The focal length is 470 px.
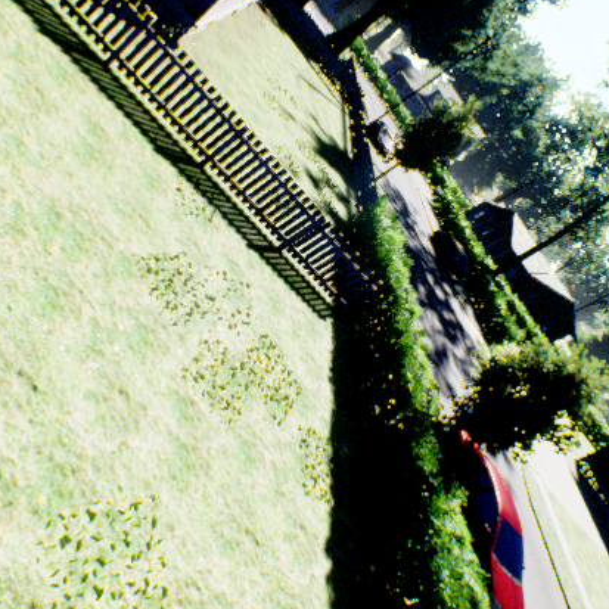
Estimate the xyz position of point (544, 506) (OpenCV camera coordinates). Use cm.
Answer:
(1100, 906, 2306)

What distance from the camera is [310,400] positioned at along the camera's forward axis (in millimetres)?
10758

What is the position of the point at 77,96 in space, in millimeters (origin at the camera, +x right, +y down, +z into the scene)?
(-4512, -4140, 8879)

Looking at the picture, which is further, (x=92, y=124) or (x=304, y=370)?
(x=304, y=370)

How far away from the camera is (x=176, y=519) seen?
6597 mm

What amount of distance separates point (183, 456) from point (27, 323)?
2.85m

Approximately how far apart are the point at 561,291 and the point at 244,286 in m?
53.6

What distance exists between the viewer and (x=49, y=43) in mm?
8906

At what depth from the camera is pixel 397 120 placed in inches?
2628

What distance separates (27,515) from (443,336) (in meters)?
21.1

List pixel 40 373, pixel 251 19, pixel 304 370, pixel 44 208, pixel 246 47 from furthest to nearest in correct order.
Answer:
pixel 251 19 → pixel 246 47 → pixel 304 370 → pixel 44 208 → pixel 40 373

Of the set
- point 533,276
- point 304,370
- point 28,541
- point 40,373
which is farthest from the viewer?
point 533,276

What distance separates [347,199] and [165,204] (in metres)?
13.6

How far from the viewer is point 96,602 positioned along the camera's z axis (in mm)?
5365

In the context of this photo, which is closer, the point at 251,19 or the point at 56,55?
the point at 56,55

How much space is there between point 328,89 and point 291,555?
32.8 metres

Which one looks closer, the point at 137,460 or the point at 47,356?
the point at 47,356

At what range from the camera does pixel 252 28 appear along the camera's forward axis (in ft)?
78.3

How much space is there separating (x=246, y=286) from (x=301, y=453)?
370 centimetres

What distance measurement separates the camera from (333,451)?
34.7ft

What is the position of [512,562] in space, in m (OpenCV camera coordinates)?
(5.10, 6.23, 12.55)

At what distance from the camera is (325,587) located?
8400 millimetres

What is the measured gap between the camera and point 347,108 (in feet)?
117
